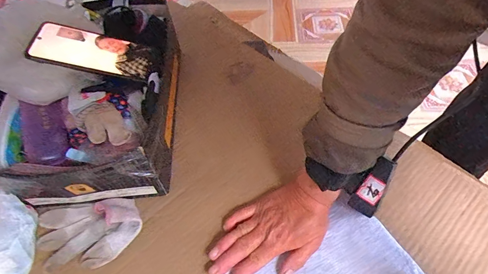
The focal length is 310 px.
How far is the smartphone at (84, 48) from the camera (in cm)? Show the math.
Edge pixels: (31, 39), (159, 66)
Physical span parallel to the image plane: about 18.6 cm
Span in pixels = sqrt((159 - 31)^2 + (66 - 39)^2) = 131 px
Distance from the camera = focal length * physical span / span in pixels = 310 * 18.6 / 131 = 44.0 cm
